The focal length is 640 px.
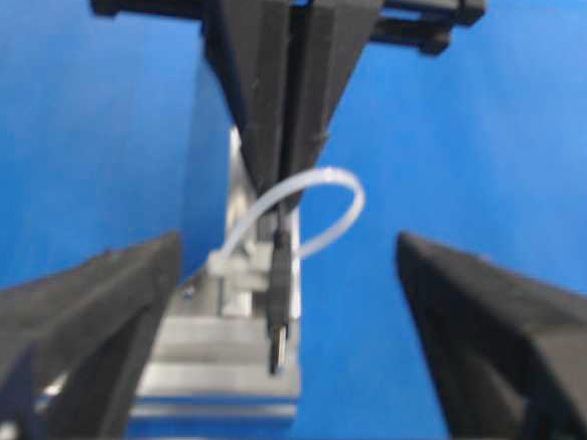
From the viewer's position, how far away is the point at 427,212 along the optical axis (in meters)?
0.31

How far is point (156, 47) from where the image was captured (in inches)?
14.26

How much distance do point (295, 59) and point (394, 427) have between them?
14.0cm

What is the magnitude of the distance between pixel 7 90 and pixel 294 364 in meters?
0.22

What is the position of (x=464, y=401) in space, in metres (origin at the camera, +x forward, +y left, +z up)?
(0.121, -0.032, -0.034)

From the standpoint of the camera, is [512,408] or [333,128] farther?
[333,128]

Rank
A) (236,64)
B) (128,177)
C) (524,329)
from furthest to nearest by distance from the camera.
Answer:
(128,177) → (236,64) → (524,329)

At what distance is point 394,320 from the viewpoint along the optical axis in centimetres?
27.1

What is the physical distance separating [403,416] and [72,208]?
170 mm

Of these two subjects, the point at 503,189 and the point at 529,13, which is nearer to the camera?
the point at 503,189

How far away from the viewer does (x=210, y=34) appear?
215mm

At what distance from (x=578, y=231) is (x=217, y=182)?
174 mm

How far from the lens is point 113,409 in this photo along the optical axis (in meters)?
0.12

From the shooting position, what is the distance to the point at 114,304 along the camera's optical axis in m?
0.11

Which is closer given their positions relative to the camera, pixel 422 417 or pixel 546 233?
pixel 422 417

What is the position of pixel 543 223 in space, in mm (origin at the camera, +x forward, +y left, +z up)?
(311, -120, -1)

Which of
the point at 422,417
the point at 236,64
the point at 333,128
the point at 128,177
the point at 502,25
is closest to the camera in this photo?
the point at 236,64

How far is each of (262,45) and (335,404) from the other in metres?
0.14

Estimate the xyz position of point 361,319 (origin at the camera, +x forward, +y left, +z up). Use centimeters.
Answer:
(27.0, -2.9, -4.2)

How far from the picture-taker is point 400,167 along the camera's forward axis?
32.4cm

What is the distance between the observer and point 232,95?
210 millimetres

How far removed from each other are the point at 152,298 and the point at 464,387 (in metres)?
0.07

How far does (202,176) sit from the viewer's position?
1.015ft
